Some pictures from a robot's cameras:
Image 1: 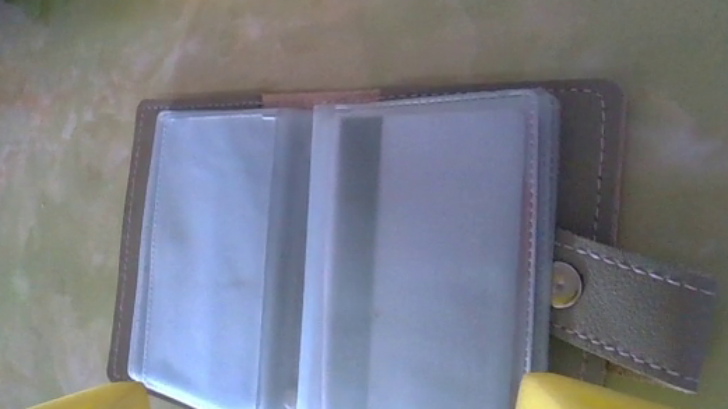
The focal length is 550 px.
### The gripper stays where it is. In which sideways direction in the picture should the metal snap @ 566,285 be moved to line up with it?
Left.

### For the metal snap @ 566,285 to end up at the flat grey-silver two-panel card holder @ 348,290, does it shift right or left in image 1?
Left.

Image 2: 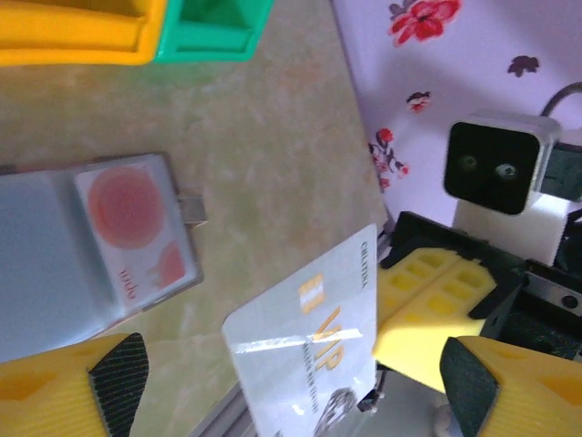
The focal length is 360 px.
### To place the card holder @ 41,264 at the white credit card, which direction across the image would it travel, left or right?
Right.

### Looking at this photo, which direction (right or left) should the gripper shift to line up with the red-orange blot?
Left.

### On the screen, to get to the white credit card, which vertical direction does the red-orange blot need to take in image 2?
Down.

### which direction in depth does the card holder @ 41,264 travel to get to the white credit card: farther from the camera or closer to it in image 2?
Closer.

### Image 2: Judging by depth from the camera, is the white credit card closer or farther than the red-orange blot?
Closer.

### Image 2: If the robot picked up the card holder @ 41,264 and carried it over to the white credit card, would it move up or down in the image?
Down.

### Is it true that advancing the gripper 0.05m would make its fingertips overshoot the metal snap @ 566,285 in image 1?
Yep.

